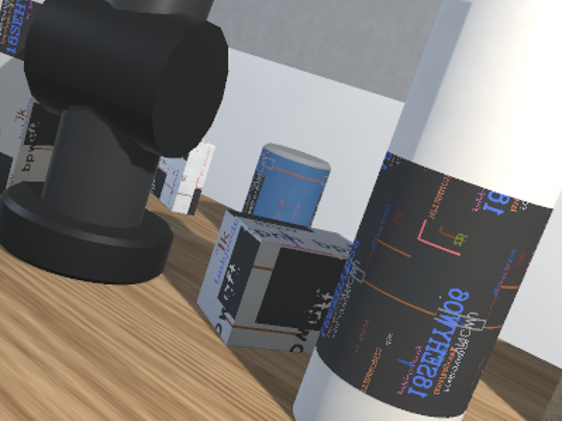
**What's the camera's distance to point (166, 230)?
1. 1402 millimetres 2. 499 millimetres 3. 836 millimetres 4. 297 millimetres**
2.

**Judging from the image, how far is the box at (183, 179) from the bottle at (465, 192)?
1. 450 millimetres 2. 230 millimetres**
1.

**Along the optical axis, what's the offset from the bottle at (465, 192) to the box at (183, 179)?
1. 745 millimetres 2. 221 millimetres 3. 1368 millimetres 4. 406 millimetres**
4.

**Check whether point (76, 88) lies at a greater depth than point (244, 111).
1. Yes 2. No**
2.

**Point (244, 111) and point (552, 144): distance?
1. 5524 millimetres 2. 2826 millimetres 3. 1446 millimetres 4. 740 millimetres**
4.

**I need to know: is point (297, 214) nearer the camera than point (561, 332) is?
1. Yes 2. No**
1.

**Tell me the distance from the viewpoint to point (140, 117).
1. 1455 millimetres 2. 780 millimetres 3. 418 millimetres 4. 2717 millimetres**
3.

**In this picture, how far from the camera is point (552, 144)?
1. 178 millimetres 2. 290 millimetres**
2.

